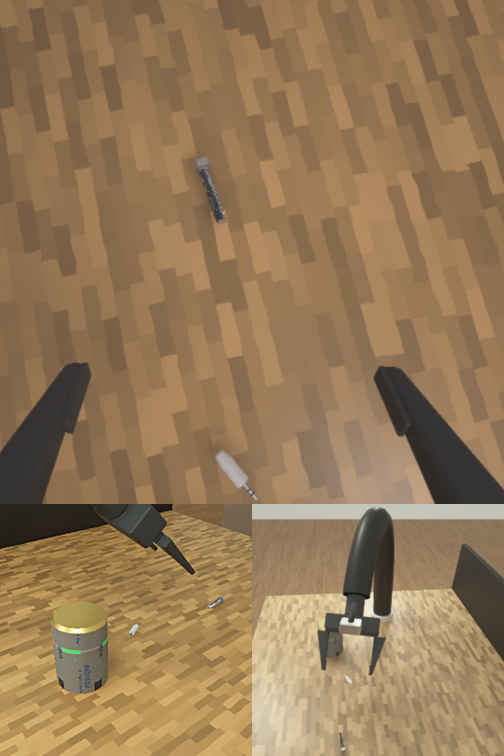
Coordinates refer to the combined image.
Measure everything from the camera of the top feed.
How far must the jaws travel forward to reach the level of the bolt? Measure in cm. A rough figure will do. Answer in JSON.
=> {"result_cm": 16}
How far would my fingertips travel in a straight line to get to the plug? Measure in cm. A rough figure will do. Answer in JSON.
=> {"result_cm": 13}
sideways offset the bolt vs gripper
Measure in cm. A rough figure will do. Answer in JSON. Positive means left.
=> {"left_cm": 1}
